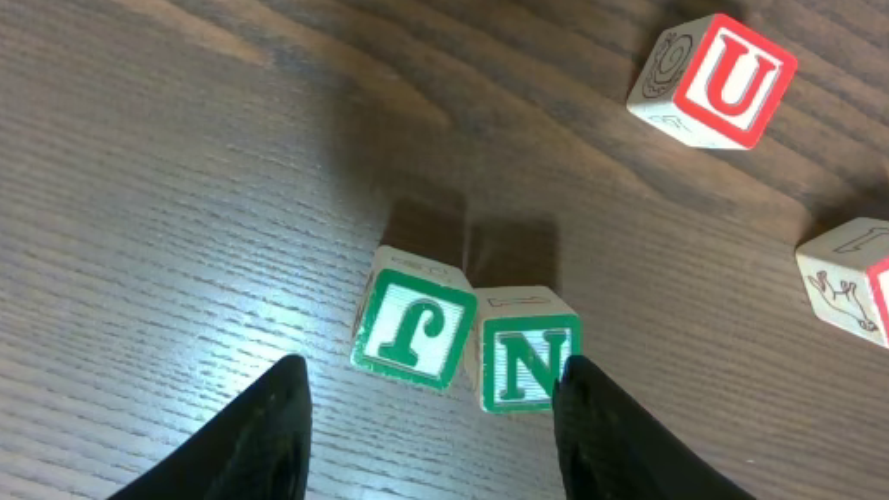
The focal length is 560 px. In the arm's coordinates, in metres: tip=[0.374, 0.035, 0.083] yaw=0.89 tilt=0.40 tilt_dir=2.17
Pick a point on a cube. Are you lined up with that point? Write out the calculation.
Cube: pixel (415, 318)
Where the gripper would land: (397, 295)
Gap right in the picture ≈ 0.005 m
Gap up in the picture ≈ -0.006 m
Picture right, in the arm's axes = (cos(yaw), sin(yaw)) = (cos(0.89), sin(0.89)) = (0.629, 0.777)
Picture up, in the arm's axes = (-sin(yaw), cos(yaw)) = (-0.777, 0.629)
Move = gap right × picture right + gap up × picture up = 0.005 × (0.629, 0.777) + (-0.006) × (-0.777, 0.629) = (0.008, 0.000) m
Target = tip + move = (0.374, 0.035) + (0.008, 0.000) = (0.382, 0.035) m
Distance to move = √(0.008² + 0.000²) = 0.008 m
Lined up (within 0.02 m)? 0.008 < 0.02, so yes
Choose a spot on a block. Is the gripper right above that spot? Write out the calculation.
Block: pixel (718, 75)
Where the gripper would land: (397, 295)
Gap right in the picture ≈ 0.091 m
Gap up in the picture ≈ 0.064 m
Picture right, in the arm's axes = (cos(yaw), sin(yaw)) = (cos(0.89), sin(0.89)) = (0.629, 0.777)
Picture up, in the arm's axes = (-sin(yaw), cos(yaw)) = (-0.777, 0.629)
Move = gap right × picture right + gap up × picture up = 0.091 × (0.629, 0.777) + 0.064 × (-0.777, 0.629) = (0.008, 0.111) m
Target = tip + move = (0.374, 0.035) + (0.008, 0.111) = (0.382, 0.146) m
Distance to move = √(0.008² + 0.111²) = 0.111 m
Lined up (within 0.02 m)? 0.111 ≥ 0.02, so no
